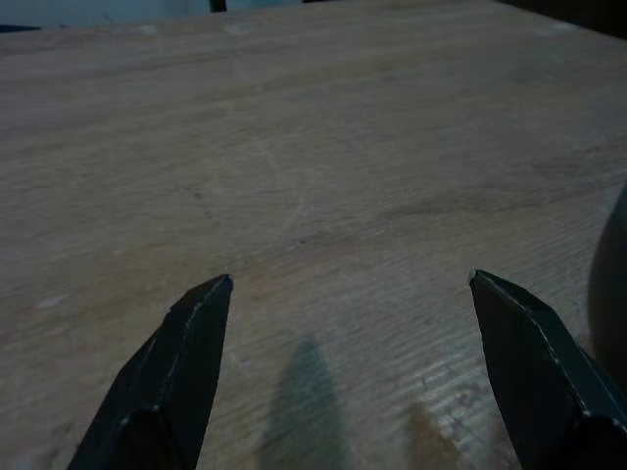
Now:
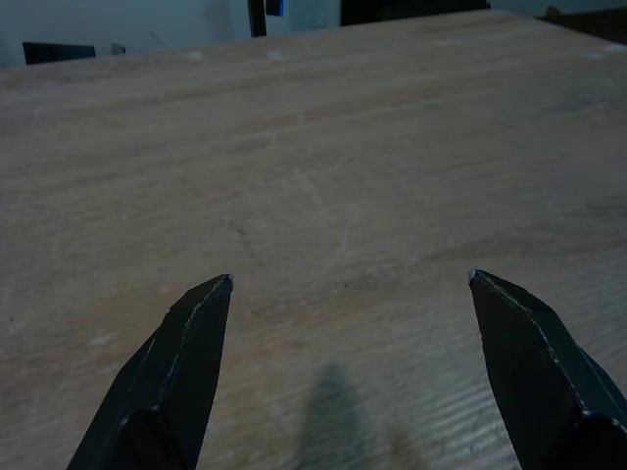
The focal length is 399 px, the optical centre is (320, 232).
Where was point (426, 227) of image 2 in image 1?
[382, 187]
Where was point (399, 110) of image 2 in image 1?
[357, 81]
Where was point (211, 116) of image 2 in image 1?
[166, 87]
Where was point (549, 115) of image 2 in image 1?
[500, 85]
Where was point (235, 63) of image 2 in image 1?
[191, 36]
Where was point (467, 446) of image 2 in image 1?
[419, 379]
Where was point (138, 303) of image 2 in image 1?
[90, 265]
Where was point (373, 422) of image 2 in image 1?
[329, 364]
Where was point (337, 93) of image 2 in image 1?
[296, 65]
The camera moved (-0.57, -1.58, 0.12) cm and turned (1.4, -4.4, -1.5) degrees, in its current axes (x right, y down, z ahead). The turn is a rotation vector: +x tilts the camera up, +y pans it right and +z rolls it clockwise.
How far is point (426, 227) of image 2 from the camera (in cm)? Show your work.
Match in image 1: (382, 187)
Lens distortion: small
Corrected for the turn = (382, 187) rotated by (-1.4, 4.4, 1.5) degrees = (415, 198)
Shift in y = 198 − 227 = -29 px
Pixels from centre = 198 − 232 = -34 px
Depth = (focal length × move down − pixels from centre × move ahead) / shift = (399 × (-1.58) − (-34) × 0.12) / (-29) = (-630.42 − (-4.08)) / (-29) = -626.34 / (-29) = 21.6 cm
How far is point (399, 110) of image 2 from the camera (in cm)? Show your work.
Match in image 1: (357, 81)
Lens distortion: small
Corrected for the turn = (357, 81) rotated by (-1.4, 4.4, 1.5) degrees = (392, 92)
Shift in y = 92 − 110 = -18 px
Pixels from centre = 92 − 232 = -140 px
Depth = (focal length × move down − pixels from centre × move ahead) / shift = (399 × (-1.58) − (-140) × 0.12) / (-18) = (-630.42 − (-16.8)) / (-18) = -613.62 / (-18) = 34.1 cm
